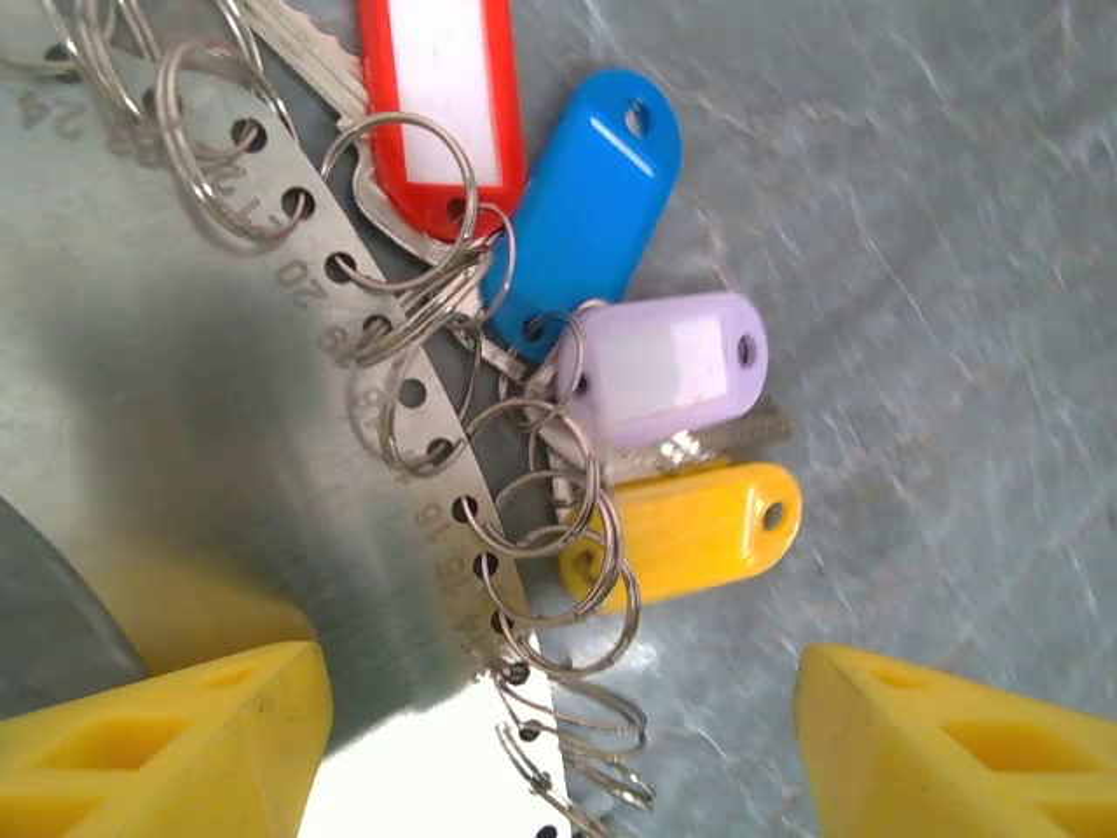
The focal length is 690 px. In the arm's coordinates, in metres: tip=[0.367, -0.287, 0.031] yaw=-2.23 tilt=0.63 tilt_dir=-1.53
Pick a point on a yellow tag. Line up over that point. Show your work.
Yellow tag: at (704, 531)
Spot straight below the gripper: (510, 637)
Gap right in the picture ≈ 0.034 m
Gap up in the picture ≈ 0.014 m
Picture right, in the arm's axes = (cos(yaw), sin(yaw)) = (cos(-2.23), sin(-2.23)) = (-0.612, -0.790)
Picture up, in the arm's axes = (-sin(yaw), cos(yaw)) = (0.790, -0.612)
Move = gap right * picture right + gap up * picture up = 0.034 * (-0.612, -0.790) + 0.014 * (0.790, -0.612) = (-0.010, -0.035) m
Goal = tip + move = (0.367, -0.287) + (-0.010, -0.035) = (0.357, -0.322) m
Distance to move = sqrt((-0.010)^2 + (-0.035)^2) = 0.036 m
Already lined up (within 0.02 m)? 0.036 >= 0.02, so no
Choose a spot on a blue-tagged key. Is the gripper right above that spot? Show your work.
Blue-tagged key: at (606, 173)
Spot straight below the gripper: (510, 637)
Gap right in the picture ≈ 0.015 m
Gap up in the picture ≈ 0.071 m
Picture right, in the arm's axes = (cos(yaw), sin(yaw)) = (cos(-2.23), sin(-2.23)) = (-0.612, -0.790)
Picture up, in the arm's axes = (-sin(yaw), cos(yaw)) = (0.790, -0.612)
Move = gap right * picture right + gap up * picture up = 0.015 * (-0.612, -0.790) + 0.071 * (0.790, -0.612) = (0.047, -0.055) m
Goal = tip + move = (0.367, -0.287) + (0.047, -0.055) = (0.414, -0.342) m
Distance to move = sqrt(0.047^2 + (-0.055)^2) = 0.072 m
Lined up (within 0.02 m)? 0.072 >= 0.02, so no
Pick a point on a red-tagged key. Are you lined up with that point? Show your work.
Red-tagged key: at (440, 56)
Spot straight below the gripper: (510, 637)
Gap right in the picture ≈ -0.010 m
Gap up in the picture ≈ 0.085 m
Picture right, in the arm's axes = (cos(yaw), sin(yaw)) = (cos(-2.23), sin(-2.23)) = (-0.612, -0.790)
Picture up, in the arm's axes = (-sin(yaw), cos(yaw)) = (0.790, -0.612)
Move = gap right * picture right + gap up * picture up = -0.010 * (-0.612, -0.790) + 0.085 * (0.790, -0.612) = (0.073, -0.044) m
Goal = tip + move = (0.367, -0.287) + (0.073, -0.044) = (0.440, -0.331) m
Distance to move = sqrt(0.073^2 + (-0.044)^2) = 0.085 m
Lined up (within 0.02 m)? 0.085 >= 0.02, so no
